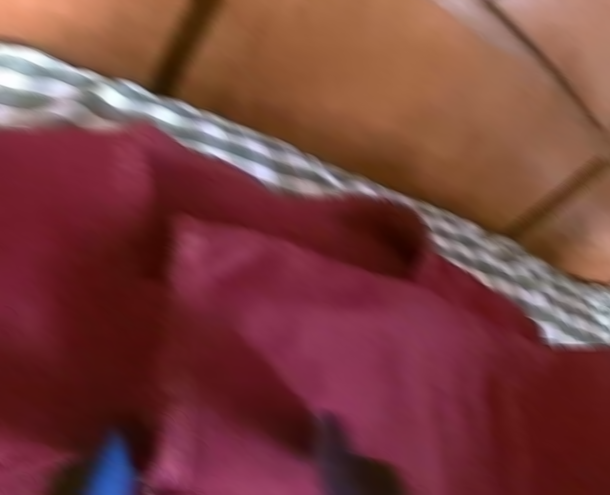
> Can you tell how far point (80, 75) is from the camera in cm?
20.3
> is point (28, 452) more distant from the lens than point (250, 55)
no
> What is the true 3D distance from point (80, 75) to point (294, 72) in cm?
16.0
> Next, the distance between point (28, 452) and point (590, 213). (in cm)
59.5
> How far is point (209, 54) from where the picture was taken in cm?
29.6
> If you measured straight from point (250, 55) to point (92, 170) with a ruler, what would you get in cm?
19.6
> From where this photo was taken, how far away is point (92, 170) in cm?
14.2
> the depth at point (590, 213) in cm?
49.3
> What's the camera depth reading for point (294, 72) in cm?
31.9
